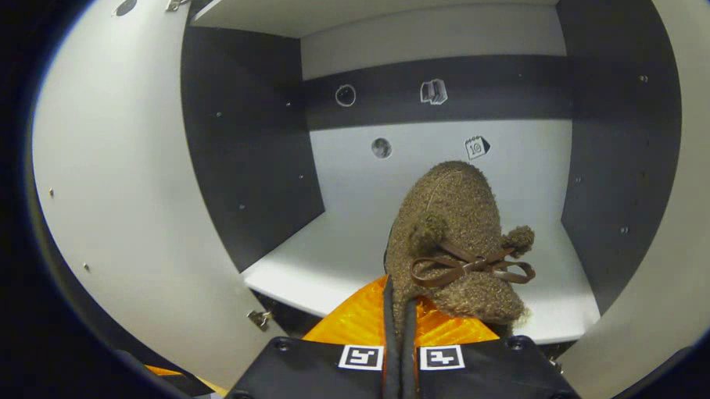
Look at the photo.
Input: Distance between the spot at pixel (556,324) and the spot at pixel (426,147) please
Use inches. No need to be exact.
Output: Around 14 inches
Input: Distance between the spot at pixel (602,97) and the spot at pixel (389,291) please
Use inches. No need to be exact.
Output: Around 12 inches
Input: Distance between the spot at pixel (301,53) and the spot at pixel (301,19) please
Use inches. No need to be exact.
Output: Around 5 inches
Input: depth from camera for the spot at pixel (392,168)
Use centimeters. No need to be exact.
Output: Around 45 centimeters
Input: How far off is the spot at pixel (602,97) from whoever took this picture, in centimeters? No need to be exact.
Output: Around 15 centimeters
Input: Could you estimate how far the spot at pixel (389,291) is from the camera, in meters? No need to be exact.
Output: Around 0.12 meters
